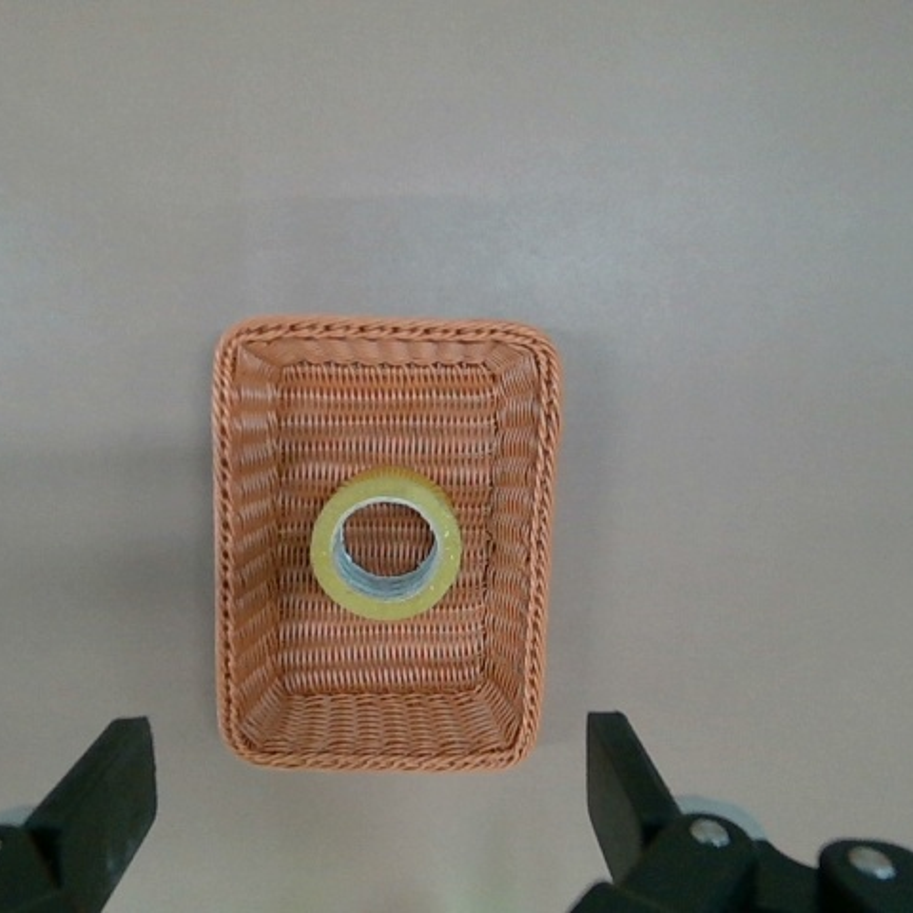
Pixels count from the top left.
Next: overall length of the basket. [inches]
It comes to about 13.3 in.
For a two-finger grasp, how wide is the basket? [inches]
About 9.4 in, judging by the image.
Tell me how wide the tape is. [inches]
Around 4.3 in, I'd say.
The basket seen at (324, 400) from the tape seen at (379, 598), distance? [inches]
My estimate is 6.2 in.
